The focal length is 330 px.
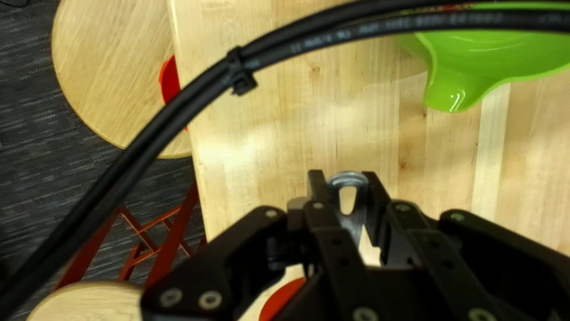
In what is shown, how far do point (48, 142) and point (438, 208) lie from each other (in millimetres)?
1396

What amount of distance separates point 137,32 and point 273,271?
1.787 feet

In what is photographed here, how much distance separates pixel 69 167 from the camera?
1268 mm

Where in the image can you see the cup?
(281, 300)

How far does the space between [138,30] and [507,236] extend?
58.6 centimetres

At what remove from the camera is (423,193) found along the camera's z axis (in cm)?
31.9

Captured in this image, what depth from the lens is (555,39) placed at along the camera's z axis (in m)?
0.224

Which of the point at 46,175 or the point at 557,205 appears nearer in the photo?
the point at 557,205

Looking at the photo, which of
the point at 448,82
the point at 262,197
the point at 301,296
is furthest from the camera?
the point at 262,197

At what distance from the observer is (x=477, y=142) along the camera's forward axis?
31.0cm

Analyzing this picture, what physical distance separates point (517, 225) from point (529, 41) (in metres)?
0.199

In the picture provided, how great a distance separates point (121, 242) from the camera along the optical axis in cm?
136.1

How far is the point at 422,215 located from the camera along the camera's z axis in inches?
4.89

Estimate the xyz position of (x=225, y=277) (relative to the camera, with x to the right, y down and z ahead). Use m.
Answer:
(-0.016, 0.032, 0.090)

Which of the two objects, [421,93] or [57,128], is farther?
[57,128]

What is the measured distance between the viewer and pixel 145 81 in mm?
561

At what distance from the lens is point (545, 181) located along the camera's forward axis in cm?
33.2

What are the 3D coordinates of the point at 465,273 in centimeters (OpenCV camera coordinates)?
(4.7, 2.9, 8.5)
